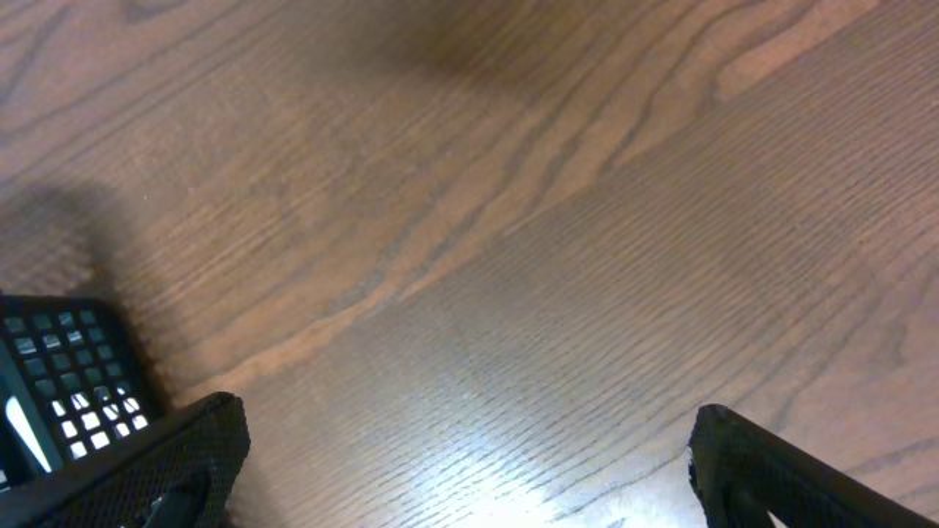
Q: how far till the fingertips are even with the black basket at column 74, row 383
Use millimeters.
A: approx. 133 mm
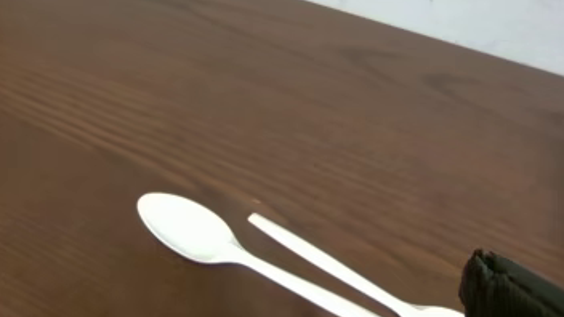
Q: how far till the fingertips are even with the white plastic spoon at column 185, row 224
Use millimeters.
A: approx. 168 mm
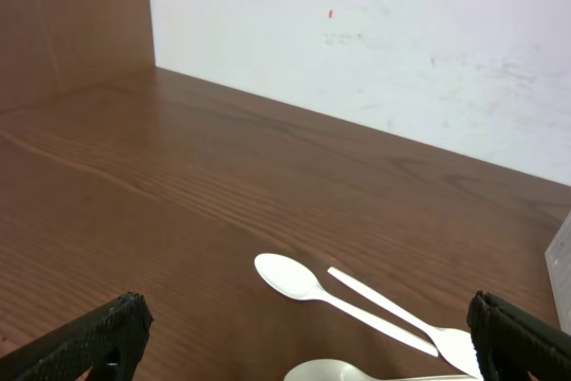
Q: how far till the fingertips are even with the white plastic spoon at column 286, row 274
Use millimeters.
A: approx. 168 mm
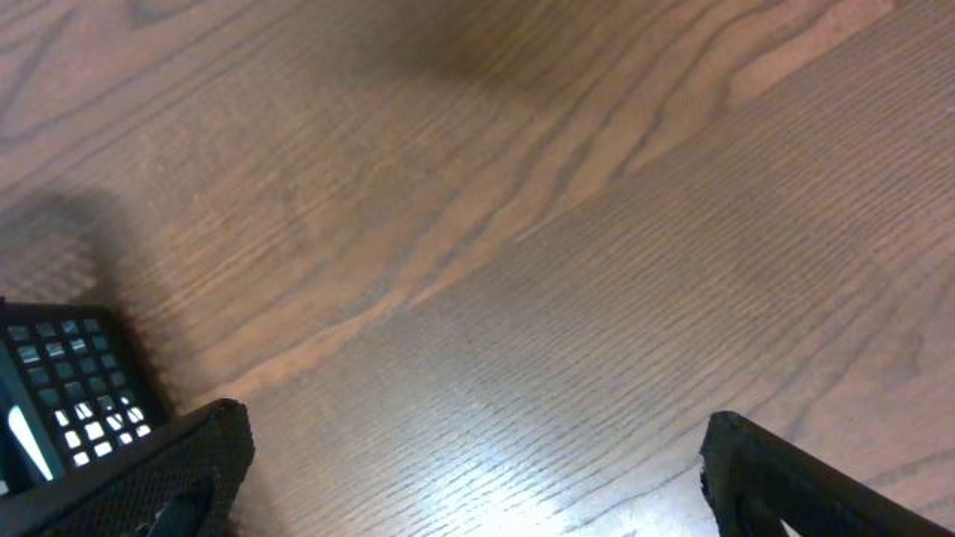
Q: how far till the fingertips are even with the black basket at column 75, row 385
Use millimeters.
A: approx. 135 mm
